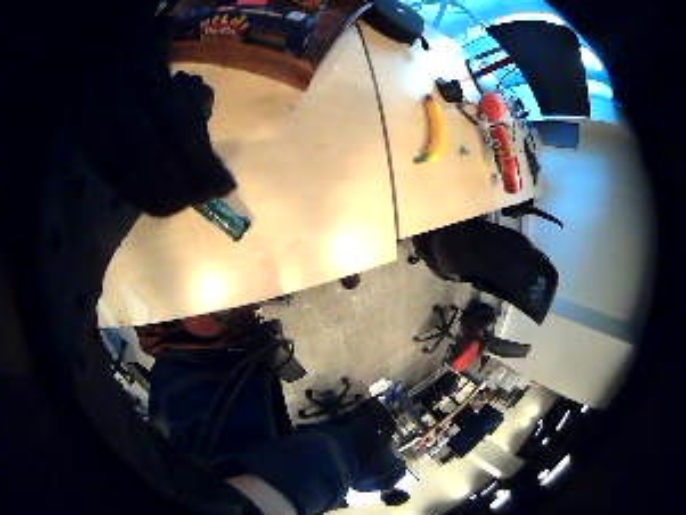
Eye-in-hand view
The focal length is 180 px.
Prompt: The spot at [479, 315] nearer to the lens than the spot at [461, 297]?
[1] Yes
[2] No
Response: 1

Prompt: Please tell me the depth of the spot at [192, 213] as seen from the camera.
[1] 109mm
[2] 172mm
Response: 2

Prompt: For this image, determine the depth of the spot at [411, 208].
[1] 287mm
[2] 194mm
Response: 1

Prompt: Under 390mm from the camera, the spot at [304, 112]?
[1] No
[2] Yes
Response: 2

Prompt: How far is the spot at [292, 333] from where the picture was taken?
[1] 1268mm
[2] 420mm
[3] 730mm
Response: 1

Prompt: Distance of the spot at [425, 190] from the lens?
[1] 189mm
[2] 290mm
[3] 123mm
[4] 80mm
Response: 2

